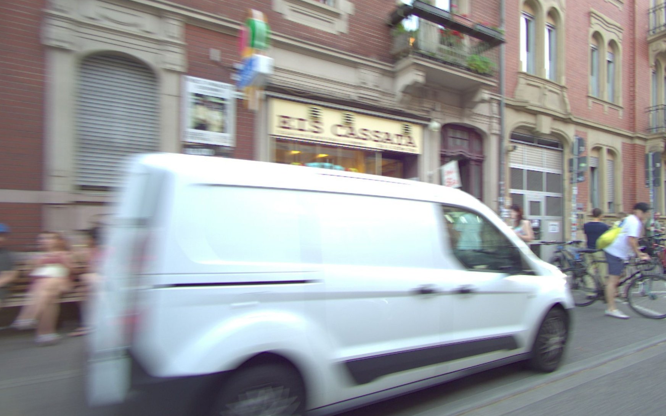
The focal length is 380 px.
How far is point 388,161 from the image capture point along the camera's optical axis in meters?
9.06

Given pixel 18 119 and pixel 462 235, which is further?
pixel 18 119

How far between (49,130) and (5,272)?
180cm

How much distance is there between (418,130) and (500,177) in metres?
2.97

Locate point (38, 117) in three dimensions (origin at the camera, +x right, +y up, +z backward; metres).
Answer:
(-3.88, 1.14, -4.97)

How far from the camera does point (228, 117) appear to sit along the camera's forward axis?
6245 mm

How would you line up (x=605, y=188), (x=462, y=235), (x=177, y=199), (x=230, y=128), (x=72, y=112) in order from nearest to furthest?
(x=177, y=199)
(x=462, y=235)
(x=72, y=112)
(x=230, y=128)
(x=605, y=188)

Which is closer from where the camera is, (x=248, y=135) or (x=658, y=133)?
(x=248, y=135)

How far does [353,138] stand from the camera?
293 inches

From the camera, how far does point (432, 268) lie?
2.88m

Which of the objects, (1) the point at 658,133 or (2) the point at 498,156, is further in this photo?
(1) the point at 658,133

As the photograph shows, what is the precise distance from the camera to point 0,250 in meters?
4.48

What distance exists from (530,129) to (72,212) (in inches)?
435

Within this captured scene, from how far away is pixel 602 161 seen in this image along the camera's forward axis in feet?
41.9

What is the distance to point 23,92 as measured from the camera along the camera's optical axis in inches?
192

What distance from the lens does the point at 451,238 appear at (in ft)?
9.84

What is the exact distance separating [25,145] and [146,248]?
4453 millimetres

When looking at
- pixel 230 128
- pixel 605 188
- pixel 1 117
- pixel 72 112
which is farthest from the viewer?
pixel 605 188

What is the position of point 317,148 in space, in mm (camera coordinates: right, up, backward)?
(-328, 1216, -7949)

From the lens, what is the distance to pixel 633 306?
5877 mm

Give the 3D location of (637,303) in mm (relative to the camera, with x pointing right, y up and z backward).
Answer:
(4682, -1415, -5743)

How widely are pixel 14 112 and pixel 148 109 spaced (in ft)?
5.27

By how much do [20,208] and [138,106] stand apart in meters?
2.07
